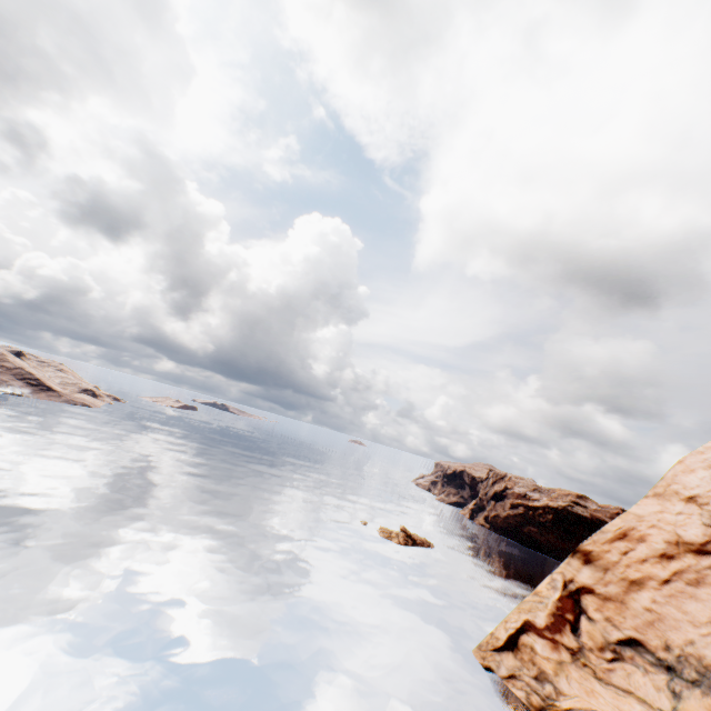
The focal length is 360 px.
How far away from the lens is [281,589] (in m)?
34.8

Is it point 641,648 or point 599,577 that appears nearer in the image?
point 641,648

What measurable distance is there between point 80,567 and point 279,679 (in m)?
19.1

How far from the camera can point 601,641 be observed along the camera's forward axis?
3269 centimetres

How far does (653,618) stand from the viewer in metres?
31.1

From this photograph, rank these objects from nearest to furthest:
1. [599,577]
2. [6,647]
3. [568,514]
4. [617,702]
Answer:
[6,647] < [617,702] < [599,577] < [568,514]

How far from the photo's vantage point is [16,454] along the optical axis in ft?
168

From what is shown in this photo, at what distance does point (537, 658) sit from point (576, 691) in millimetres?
3024

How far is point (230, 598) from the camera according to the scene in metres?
31.0

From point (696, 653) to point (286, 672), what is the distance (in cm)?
3126

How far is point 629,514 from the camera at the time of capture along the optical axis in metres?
38.5

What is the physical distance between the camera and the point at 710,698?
82.7 feet

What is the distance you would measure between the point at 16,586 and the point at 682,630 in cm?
5153

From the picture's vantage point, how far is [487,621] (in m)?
40.3

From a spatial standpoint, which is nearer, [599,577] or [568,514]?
[599,577]

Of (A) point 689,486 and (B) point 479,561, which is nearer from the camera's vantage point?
(A) point 689,486

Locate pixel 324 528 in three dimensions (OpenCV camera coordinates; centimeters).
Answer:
(-492, 2782, 5725)

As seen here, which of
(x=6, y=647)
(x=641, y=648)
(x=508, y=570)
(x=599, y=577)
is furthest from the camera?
(x=508, y=570)

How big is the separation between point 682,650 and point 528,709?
13321 mm

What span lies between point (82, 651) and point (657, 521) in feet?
161

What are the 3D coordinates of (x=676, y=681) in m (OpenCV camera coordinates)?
(24.75, 25.18, 27.45)

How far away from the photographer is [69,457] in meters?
57.0

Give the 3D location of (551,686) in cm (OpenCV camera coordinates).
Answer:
(1568, 2642, 2842)
